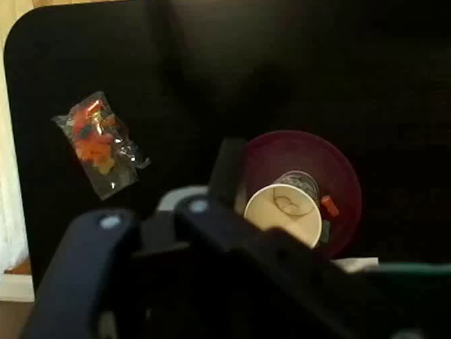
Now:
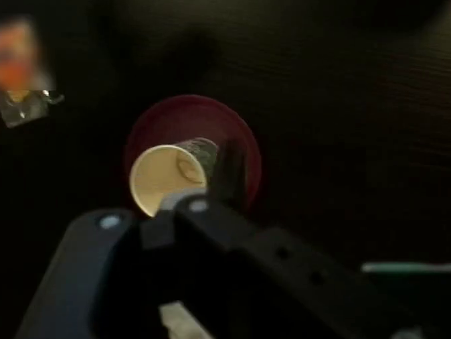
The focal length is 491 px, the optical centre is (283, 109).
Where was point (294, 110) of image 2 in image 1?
[378, 124]
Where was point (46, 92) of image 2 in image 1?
[133, 159]
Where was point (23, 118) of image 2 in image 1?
[114, 188]
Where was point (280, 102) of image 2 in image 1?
[363, 119]
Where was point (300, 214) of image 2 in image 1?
[406, 227]
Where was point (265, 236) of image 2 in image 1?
on the gripper
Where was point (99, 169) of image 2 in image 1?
hidden
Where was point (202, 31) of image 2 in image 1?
[272, 67]
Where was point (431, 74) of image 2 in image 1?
out of view
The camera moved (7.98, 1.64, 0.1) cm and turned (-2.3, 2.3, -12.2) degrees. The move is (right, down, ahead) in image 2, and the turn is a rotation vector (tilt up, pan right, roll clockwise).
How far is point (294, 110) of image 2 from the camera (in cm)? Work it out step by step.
Match in image 1: (378, 124)
Lens distortion: small
Corrected for the turn = (378, 124) rotated by (2.3, -2.3, 12.2) degrees = (355, 122)
Disparity in x = 355 - 294 = 61 px
Pixels from centre = 355 - 283 = 72 px
Depth = (focal length × move right - pixels from centre × move ahead) / disparity = (491 × 7.98 - 72 × 0.1) / 61 = (3918.18 - 7.2) / 61 = 3910.98 / 61 = 64.1 cm
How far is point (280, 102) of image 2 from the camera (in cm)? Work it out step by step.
Match in image 1: (363, 119)
Lens distortion: small
Corrected for the turn = (363, 119) rotated by (2.3, -2.3, 12.2) degrees = (341, 114)
Disparity in x = 341 - 280 = 61 px
Pixels from centre = 341 - 283 = 58 px
Depth = (focal length × move right - pixels from centre × move ahead) / disparity = (491 × 7.98 - 58 × 0.1) / 61 = (3918.18 - 5.8) / 61 = 3912.38 / 61 = 64.1 cm
